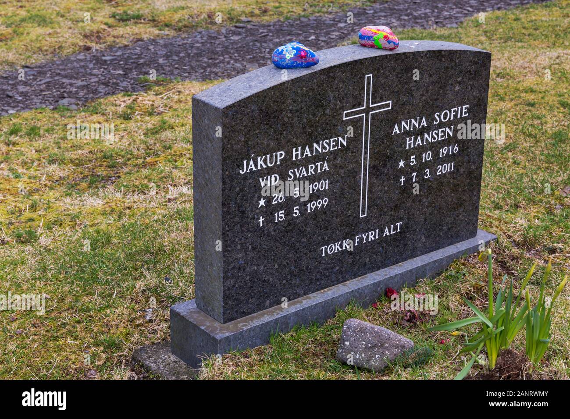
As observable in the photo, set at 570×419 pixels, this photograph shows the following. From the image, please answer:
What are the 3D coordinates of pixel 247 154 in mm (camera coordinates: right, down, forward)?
(-210, -307, 3746)

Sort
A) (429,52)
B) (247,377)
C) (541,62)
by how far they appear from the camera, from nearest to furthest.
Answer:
1. (247,377)
2. (429,52)
3. (541,62)

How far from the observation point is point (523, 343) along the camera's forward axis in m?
3.87

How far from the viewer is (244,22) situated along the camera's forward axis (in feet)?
40.7

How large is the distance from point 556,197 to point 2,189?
5220 mm

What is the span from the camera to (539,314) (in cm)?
379

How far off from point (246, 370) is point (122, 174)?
142 inches

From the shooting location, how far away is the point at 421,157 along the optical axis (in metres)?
4.74

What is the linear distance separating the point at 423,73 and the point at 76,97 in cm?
586

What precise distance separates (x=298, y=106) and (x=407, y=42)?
3.80 feet

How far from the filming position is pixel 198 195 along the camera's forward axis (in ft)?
12.8

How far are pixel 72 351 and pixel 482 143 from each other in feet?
10.7

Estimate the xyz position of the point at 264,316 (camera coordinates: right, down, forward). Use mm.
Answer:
(-126, 648, 4109)

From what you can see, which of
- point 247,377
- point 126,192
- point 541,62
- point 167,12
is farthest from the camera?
point 167,12

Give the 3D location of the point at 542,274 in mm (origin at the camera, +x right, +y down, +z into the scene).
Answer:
(1888, 474, 4961)

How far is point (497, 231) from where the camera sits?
550 cm

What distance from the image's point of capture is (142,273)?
509 centimetres

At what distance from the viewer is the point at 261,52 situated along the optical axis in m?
10.8

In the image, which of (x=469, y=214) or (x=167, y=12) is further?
(x=167, y=12)

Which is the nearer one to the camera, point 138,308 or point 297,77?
point 297,77

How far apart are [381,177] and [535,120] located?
4.10m

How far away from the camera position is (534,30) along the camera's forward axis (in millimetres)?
11484

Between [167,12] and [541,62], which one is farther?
[167,12]
